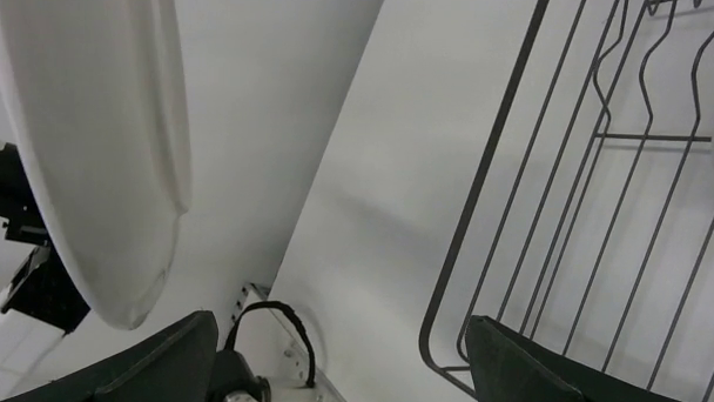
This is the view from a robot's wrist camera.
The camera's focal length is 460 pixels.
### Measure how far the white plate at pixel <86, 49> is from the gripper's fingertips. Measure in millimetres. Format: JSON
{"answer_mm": 112}

